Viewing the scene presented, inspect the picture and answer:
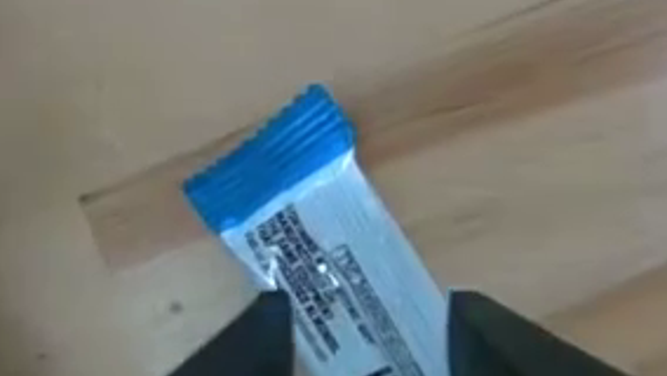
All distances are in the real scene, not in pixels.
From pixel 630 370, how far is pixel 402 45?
0.225ft

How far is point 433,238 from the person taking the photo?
0.138 m

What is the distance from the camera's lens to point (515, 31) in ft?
0.423

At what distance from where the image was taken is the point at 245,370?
7.8 cm

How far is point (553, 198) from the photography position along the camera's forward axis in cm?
13.2

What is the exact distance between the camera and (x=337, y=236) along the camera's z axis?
13.7cm

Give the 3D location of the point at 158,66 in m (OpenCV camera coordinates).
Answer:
(-0.034, -0.023, 0.146)

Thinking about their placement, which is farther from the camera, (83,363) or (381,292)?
(83,363)

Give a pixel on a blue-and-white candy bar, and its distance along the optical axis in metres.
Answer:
(332, 269), 0.138 metres

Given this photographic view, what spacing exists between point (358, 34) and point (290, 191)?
30mm

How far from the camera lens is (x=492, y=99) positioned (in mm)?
132

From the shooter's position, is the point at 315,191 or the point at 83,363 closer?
the point at 315,191

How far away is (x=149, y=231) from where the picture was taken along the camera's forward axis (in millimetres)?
152

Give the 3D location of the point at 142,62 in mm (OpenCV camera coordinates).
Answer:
(-37, -24, 147)

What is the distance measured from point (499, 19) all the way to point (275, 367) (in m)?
0.075

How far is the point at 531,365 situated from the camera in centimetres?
8.1

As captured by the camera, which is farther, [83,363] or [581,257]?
[83,363]

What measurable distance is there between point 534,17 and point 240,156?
0.056m
